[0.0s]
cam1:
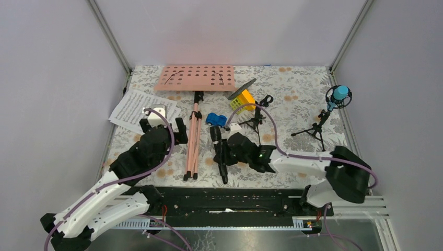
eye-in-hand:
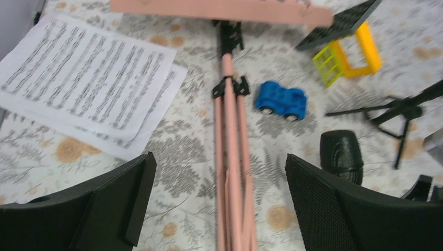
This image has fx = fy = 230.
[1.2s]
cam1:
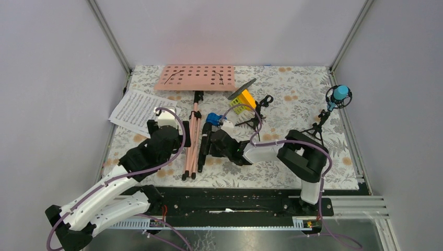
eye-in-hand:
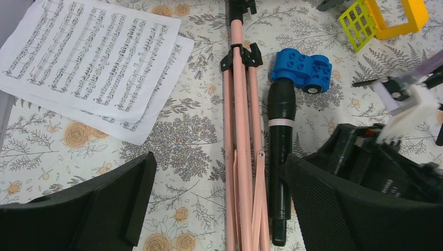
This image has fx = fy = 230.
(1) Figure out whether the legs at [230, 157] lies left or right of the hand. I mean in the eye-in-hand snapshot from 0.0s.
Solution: right
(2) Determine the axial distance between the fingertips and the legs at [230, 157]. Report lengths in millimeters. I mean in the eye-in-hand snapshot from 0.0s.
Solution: 111
